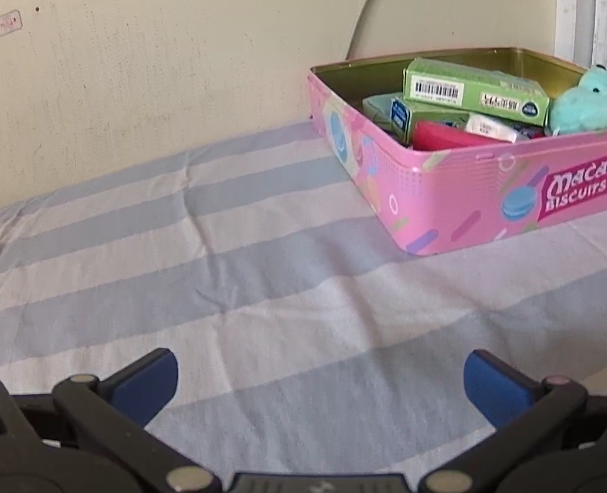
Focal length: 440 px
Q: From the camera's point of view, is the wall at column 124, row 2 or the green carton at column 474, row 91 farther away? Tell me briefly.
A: The wall is the farther one.
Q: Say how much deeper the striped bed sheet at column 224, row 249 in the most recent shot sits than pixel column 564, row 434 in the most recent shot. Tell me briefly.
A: My estimate is 0.228 m.
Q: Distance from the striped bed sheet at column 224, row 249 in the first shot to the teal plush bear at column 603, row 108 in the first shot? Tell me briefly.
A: Roughly 0.306 m in a straight line.
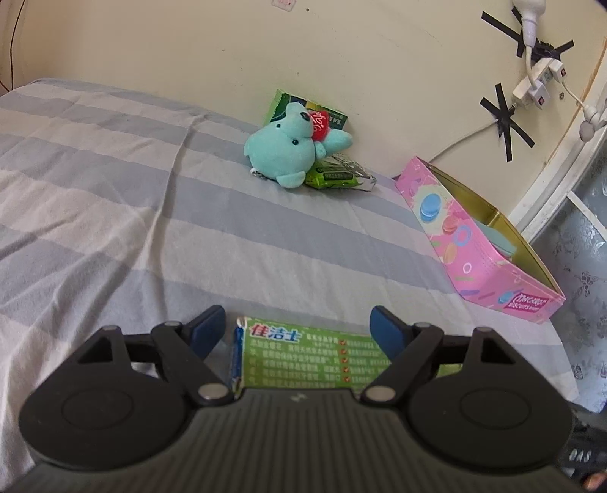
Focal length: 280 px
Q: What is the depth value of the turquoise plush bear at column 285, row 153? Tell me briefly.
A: It's roughly 0.273 m from the lens.
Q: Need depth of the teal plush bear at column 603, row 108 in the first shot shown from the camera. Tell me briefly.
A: It's 0.266 m away.
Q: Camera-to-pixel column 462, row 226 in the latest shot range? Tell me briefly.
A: 0.313 m.
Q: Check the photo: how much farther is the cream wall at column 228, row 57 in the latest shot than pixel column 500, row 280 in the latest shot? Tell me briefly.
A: Estimated 0.087 m.
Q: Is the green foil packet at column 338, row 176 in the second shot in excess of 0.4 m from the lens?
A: nope
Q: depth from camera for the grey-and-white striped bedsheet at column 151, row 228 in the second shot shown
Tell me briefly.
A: Roughly 0.178 m from the viewpoint.
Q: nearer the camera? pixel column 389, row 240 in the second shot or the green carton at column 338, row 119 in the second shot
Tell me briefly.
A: That would be pixel column 389, row 240 in the second shot.
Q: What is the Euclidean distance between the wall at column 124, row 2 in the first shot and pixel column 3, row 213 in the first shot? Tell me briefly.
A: Around 0.279 m.
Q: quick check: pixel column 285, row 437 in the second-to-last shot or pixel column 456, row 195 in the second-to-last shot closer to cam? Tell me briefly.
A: That would be pixel column 285, row 437 in the second-to-last shot.
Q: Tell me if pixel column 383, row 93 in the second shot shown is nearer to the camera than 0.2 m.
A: nope
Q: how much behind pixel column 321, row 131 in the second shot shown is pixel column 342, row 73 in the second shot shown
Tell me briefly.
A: Estimated 0.095 m.
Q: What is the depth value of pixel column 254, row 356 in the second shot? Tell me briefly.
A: 0.125 m from the camera.
